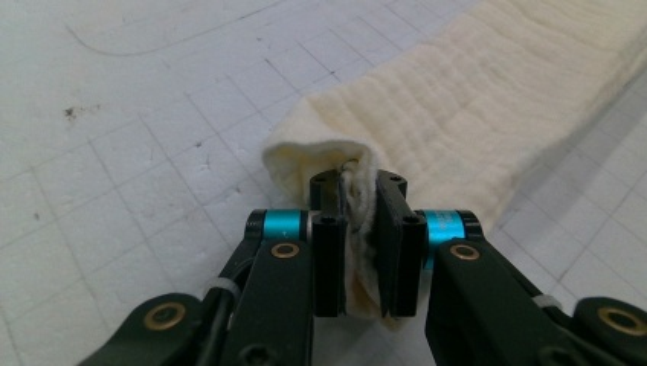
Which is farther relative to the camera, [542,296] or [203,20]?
[203,20]

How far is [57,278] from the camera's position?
9.9 centimetres

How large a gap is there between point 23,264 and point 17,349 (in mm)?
25

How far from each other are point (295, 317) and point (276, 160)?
57mm

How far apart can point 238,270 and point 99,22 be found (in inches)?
6.17

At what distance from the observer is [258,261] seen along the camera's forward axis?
0.065 m

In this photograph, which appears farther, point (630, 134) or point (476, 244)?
point (630, 134)

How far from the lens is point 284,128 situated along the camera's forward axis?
103mm

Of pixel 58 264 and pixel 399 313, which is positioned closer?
pixel 399 313

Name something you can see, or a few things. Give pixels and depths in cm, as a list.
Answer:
- cloth (473, 98): 13.2 cm

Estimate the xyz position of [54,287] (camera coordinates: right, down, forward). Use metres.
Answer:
(-0.080, 0.031, 0.098)

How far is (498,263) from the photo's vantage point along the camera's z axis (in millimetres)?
65

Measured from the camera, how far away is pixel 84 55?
14.5 cm

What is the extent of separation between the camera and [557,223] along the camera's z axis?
0.408 ft

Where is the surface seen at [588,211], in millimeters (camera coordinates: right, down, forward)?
(103, 11, 128)

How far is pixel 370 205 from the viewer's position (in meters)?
0.093

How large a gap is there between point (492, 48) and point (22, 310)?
0.661 feet

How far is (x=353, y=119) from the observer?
113 mm
